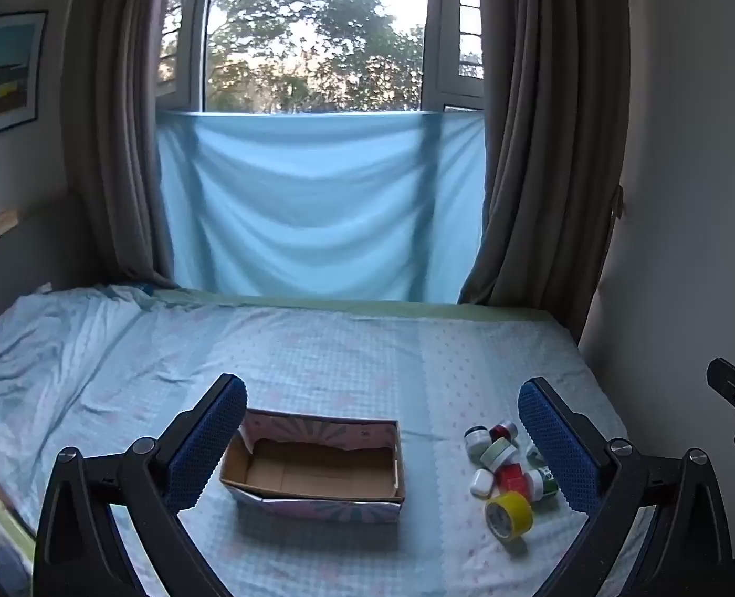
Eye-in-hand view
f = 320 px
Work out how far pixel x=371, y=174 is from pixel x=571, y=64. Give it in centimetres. approximately 76.4cm
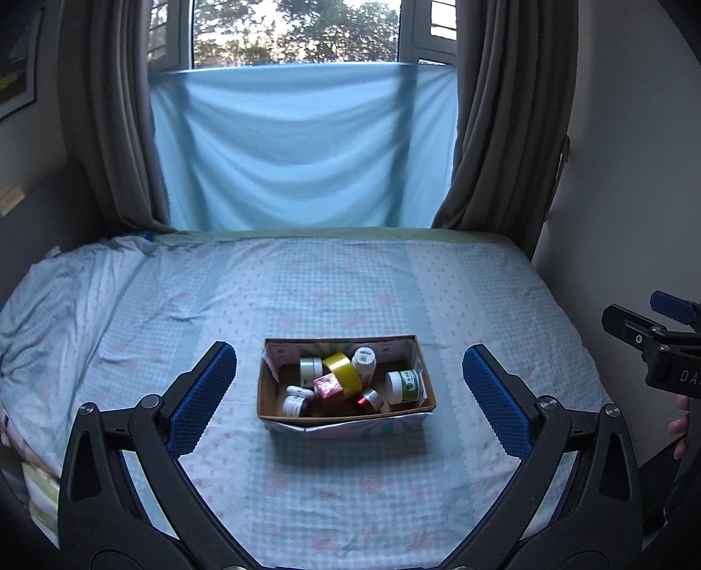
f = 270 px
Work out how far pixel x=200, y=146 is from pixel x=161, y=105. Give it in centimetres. approximately 28.0cm
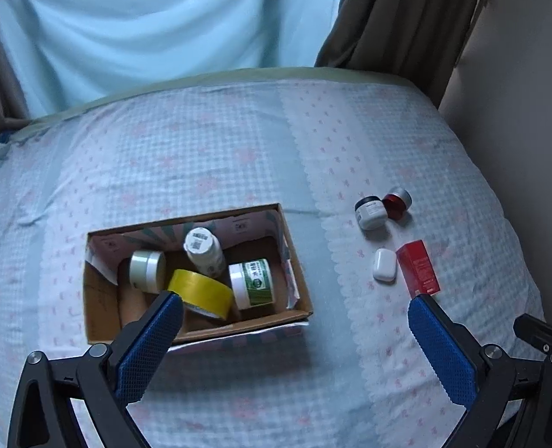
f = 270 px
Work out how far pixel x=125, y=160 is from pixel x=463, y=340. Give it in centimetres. approximately 62.9cm
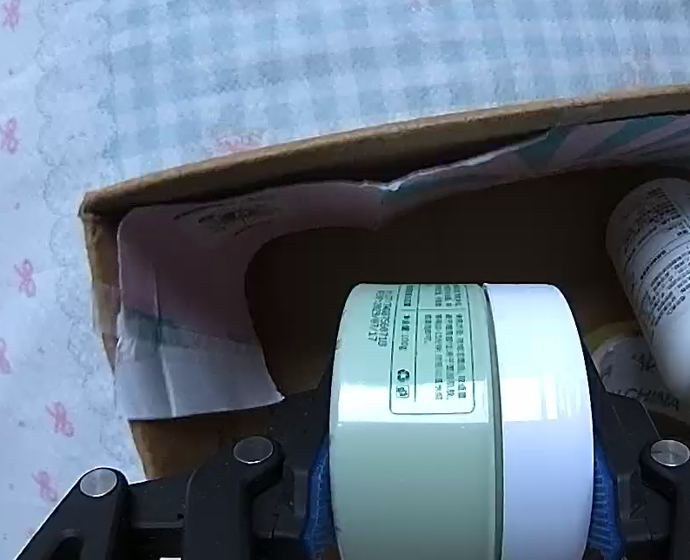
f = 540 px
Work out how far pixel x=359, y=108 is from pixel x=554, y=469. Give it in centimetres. approximately 15.4cm
